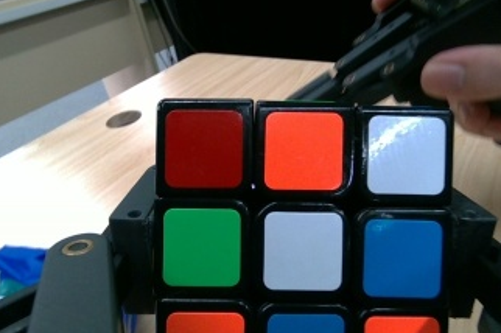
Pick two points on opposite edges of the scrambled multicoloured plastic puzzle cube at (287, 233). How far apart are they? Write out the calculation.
Actual size ≈ 6.2 cm
Endpoints: (154, 230), (448, 237)
Apparent size = sqrt((448 - 154)^2 + (237 - 230)^2) = 294 px
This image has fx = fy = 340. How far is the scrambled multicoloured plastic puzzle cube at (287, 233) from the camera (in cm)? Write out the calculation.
Depth = focal length * actual size / apparent size = 340 * 6.2 / 294 = 7.2 cm
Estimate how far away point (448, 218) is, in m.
0.069
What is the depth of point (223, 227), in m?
0.072
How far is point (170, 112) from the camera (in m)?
0.071
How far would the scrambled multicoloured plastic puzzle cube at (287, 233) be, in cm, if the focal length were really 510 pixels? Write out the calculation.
Depth = focal length * actual size / apparent size = 510 * 6.2 / 294 = 10.8 cm
